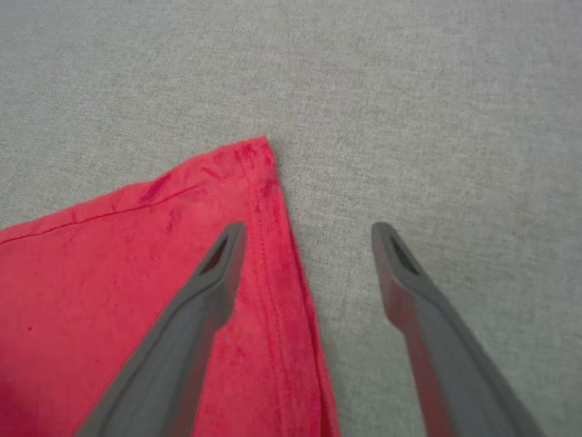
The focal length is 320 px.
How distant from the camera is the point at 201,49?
20.0 centimetres

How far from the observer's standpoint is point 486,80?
0.15 meters

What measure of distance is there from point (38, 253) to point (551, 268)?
0.24m

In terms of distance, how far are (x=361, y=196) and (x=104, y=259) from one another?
131 millimetres

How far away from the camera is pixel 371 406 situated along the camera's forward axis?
12.2 cm

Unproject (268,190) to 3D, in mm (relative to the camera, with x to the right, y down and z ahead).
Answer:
(-11, -14, 153)

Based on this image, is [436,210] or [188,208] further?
[188,208]

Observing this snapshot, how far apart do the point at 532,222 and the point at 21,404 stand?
0.801 ft

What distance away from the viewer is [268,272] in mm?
141

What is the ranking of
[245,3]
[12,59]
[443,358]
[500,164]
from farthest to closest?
[12,59] > [245,3] > [500,164] > [443,358]

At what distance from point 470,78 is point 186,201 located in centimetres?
15.8

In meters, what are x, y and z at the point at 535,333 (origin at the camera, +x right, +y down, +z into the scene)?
(0.095, 0.045, 0.118)

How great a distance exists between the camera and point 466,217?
0.14 meters

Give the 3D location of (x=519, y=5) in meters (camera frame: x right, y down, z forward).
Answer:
(0.133, -0.124, 0.171)

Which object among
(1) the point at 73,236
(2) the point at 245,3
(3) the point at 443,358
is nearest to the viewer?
(3) the point at 443,358

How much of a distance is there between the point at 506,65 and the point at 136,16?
0.25 m

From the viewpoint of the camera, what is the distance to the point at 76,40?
0.23 meters

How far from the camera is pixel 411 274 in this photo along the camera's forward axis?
8.2cm

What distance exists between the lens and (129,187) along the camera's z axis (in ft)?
0.56

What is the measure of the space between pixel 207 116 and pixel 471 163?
139mm

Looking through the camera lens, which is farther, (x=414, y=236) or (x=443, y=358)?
(x=414, y=236)

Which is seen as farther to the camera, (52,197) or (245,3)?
(245,3)

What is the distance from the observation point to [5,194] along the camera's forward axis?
7.57 inches
